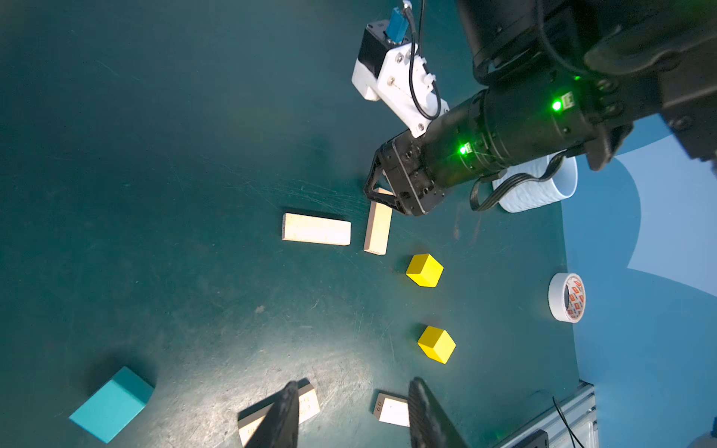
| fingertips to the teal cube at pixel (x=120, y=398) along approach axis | 56 millimeters |
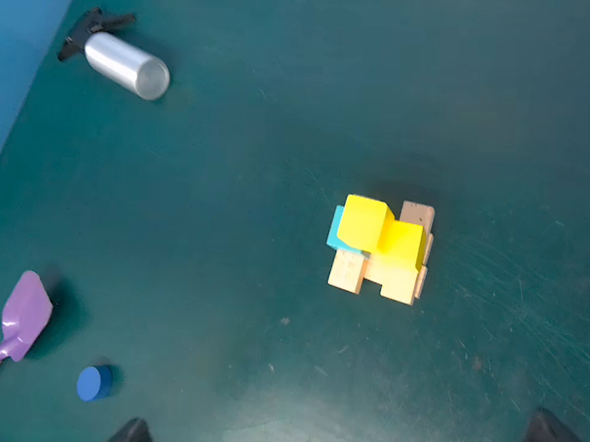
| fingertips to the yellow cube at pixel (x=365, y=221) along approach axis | 185 millimeters |
